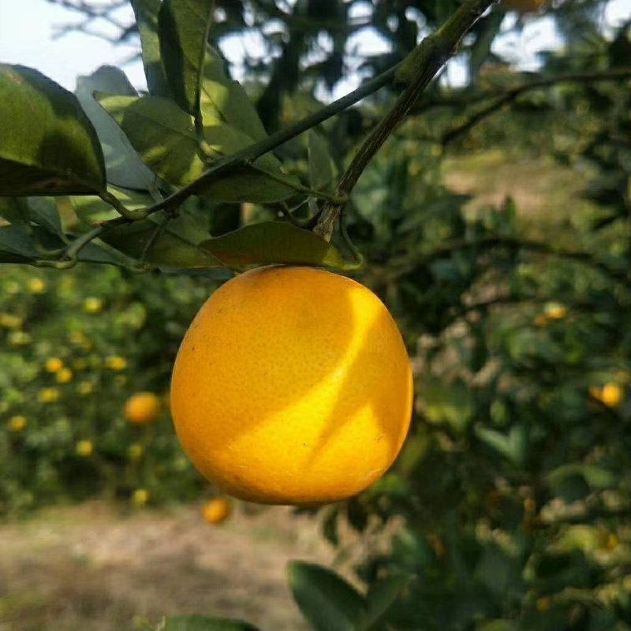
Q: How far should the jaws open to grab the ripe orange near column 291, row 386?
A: 7.4 centimeters
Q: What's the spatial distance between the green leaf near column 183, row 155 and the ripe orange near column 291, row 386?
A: 7.9 centimeters
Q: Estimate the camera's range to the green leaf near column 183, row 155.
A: 35.2 centimeters
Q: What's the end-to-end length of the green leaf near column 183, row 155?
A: 6.5 centimeters
